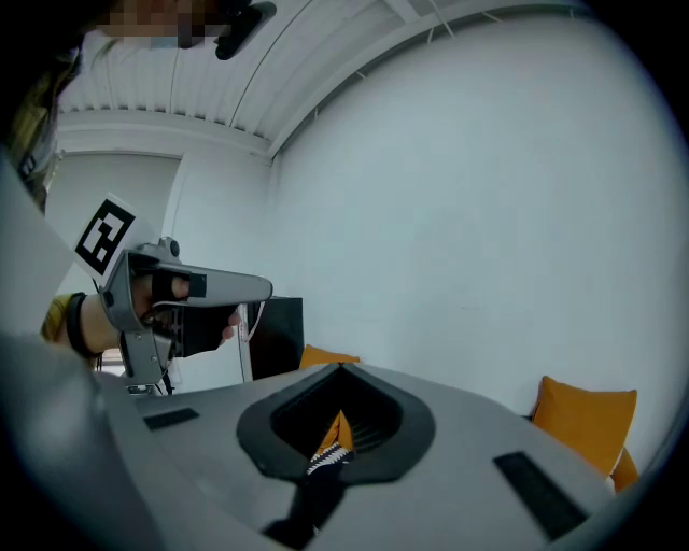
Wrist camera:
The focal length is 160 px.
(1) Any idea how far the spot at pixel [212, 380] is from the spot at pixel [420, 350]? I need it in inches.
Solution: 67.4 inches
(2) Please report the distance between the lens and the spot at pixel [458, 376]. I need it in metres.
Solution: 0.452 metres
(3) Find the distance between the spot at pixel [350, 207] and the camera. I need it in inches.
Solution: 33.2 inches
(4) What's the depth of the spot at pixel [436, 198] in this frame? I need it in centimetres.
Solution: 53.7 centimetres
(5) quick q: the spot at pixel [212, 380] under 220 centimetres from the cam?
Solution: yes
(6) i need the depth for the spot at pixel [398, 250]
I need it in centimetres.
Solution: 64.6 centimetres
